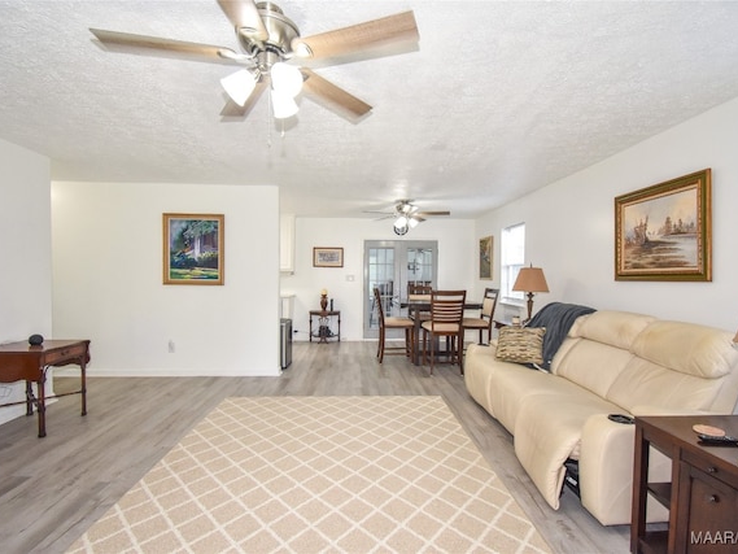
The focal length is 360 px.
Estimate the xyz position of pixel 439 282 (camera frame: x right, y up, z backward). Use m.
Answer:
(1.38, -0.10, -7.19)

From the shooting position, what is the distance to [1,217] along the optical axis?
296 cm

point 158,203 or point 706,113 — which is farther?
point 158,203

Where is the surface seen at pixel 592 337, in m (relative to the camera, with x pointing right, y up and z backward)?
(1.85, -0.51, -3.04)

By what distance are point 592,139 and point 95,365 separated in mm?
5792

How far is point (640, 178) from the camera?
9.88 feet

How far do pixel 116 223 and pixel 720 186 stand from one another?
5715mm

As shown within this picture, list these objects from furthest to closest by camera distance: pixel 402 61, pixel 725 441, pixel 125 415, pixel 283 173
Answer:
pixel 283 173
pixel 125 415
pixel 402 61
pixel 725 441

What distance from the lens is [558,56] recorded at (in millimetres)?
1773

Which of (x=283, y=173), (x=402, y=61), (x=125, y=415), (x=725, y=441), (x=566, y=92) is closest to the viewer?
(x=725, y=441)

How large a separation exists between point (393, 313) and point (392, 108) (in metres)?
5.20

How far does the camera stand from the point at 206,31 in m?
1.62

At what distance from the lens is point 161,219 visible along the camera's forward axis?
4.39 meters

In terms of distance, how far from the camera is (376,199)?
5.21 m

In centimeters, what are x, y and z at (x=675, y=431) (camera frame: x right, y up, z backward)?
(130, -65, -156)

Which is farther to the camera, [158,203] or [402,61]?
[158,203]

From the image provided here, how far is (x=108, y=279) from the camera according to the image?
434cm

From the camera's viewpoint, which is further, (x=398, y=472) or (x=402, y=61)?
(x=398, y=472)

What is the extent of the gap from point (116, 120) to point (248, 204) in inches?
77.7

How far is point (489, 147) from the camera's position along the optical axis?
3.05 meters

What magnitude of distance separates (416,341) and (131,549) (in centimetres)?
393

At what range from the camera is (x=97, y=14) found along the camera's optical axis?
149 centimetres

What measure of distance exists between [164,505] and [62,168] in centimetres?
364
